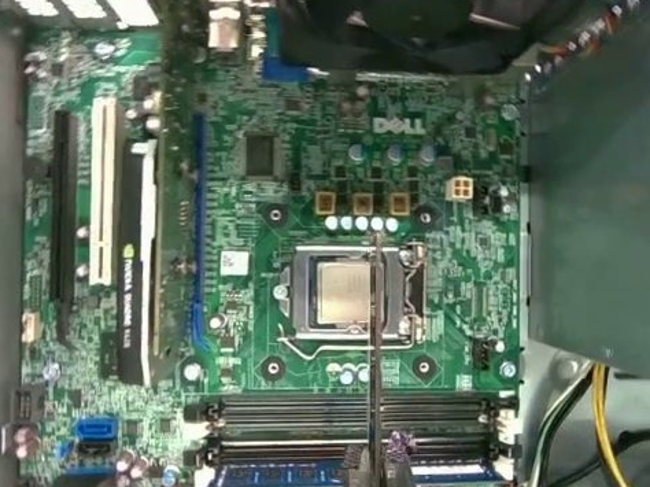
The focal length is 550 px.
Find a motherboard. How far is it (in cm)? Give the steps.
Position in the image: (221, 191)
Opposite edges: (25, 256), (517, 260)
Span in the image = √((517 − 25)² + (260 − 256)²) = 492 px
Actual span ≈ 24.2 cm
Depth = focal length × actual span / span in the image = 550 × 24.2 / 492 = 27.1 cm
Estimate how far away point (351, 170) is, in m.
0.27
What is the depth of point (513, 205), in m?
0.28
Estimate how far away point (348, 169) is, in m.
0.27
